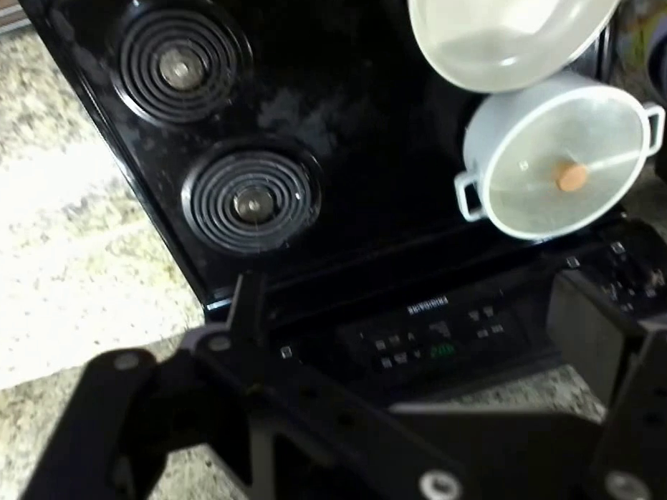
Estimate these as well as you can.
Grasp planning: width of the lidded pot?
Options: 16 centimeters | 26 centimeters
26 centimeters
From the camera, how far is the lidded pot?
Options: 75 centimeters | 44 centimeters
75 centimeters
Give me the range from the camera to the stove.
Options: 85 centimeters | 50 centimeters | 143 centimeters | 241 centimeters
85 centimeters
If I'm looking through this camera, how far away is the desk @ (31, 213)?
Options: 134 centimeters | 85 centimeters
85 centimeters
distance from the desk to the lidded pot @ (543, 156)?
Options: 19 centimeters | 39 centimeters | 79 centimeters
79 centimeters
